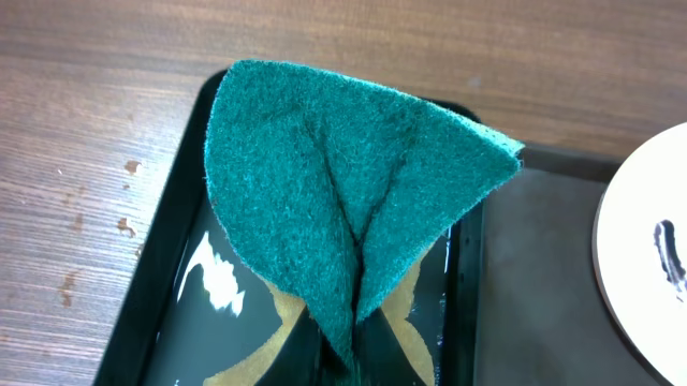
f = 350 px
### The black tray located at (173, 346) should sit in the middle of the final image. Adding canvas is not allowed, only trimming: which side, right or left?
Right.

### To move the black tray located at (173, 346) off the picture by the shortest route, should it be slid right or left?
Left.

